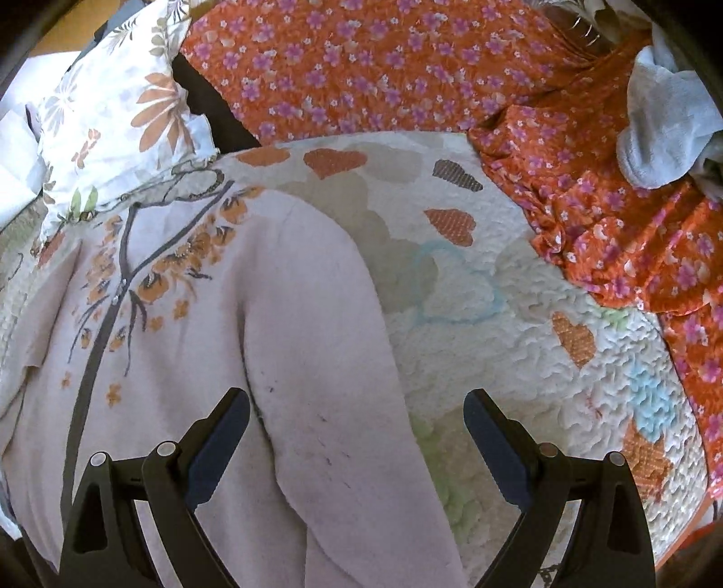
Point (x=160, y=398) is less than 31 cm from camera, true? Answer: Yes.
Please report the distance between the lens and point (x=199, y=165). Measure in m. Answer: About 0.342 m.
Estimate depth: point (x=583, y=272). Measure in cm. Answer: About 22.9 cm.
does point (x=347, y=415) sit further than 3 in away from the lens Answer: Yes.
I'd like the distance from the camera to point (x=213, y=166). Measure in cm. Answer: About 34.1 cm.
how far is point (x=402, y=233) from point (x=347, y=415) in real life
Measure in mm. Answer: About 181 mm.
